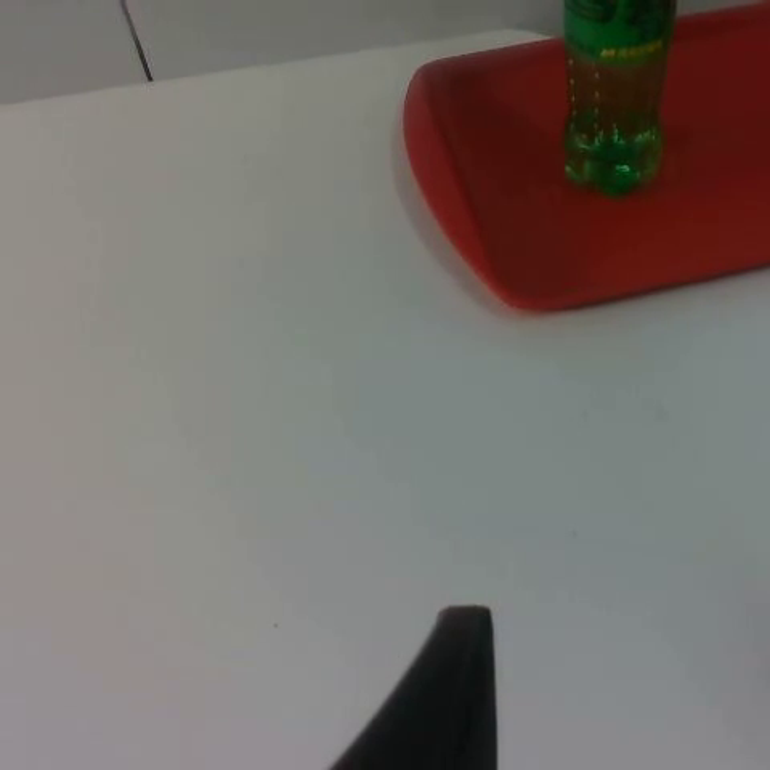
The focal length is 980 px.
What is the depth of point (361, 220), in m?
0.612
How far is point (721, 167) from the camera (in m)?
0.633
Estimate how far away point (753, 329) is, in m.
0.546
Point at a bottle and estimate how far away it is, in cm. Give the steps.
Pixel: (618, 39)
Endpoints: (568, 97), (660, 97)
Size in pixels = 660 - 568 = 92 px
True size ~ 5.3 cm
Depth = focal length * true size / size in pixels = 980 * 5.3 / 92 = 56.5 cm
